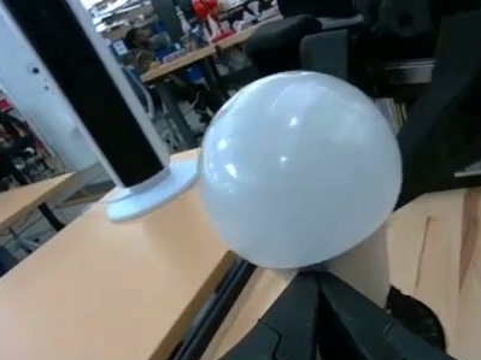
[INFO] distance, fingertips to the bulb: 4 centimeters
